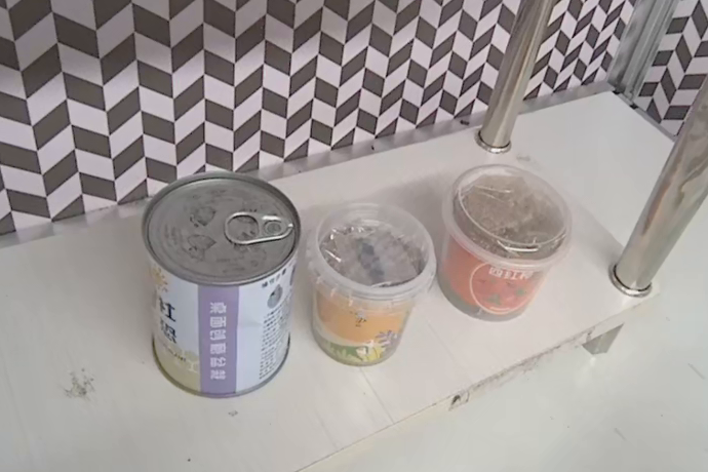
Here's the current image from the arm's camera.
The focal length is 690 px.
**Quick check: width of the can near (223, 226)? Roughly is fine.**
6 centimeters

**How far is the can near (223, 226) from me, looking through this camera? Roughly is fine.**
33 centimeters

